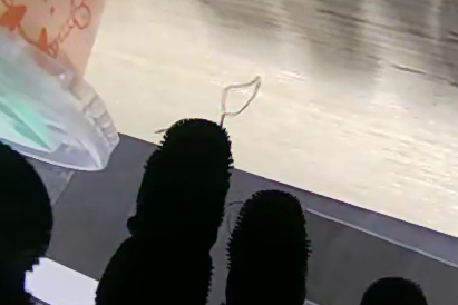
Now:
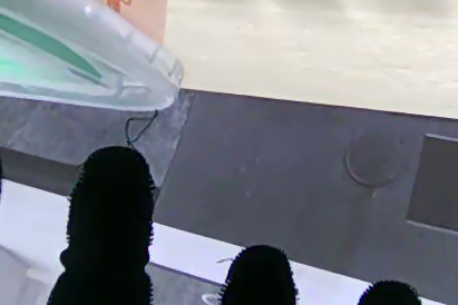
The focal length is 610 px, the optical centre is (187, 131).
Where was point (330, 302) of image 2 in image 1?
out of view
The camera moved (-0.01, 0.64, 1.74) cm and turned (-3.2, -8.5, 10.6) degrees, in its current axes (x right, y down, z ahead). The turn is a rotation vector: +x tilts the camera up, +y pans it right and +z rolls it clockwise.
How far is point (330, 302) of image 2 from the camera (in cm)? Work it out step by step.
In image 1: out of view, so can't triangulate
Estimated depth ≈ 38.0 cm
